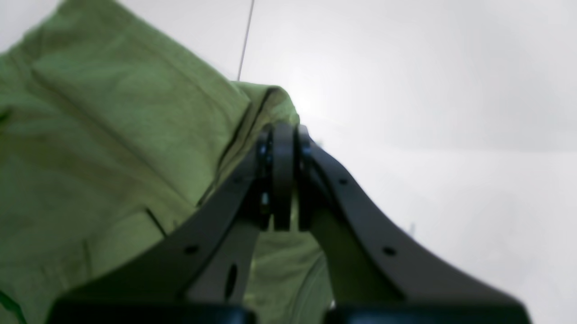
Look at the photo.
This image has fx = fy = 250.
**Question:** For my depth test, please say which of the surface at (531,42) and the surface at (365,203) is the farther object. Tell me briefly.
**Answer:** the surface at (531,42)

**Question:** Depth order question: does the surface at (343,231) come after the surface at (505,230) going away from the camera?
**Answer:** no

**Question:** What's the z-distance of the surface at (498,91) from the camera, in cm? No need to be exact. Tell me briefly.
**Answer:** Somewhere near 19 cm.

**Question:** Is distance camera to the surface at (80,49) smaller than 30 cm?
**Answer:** yes

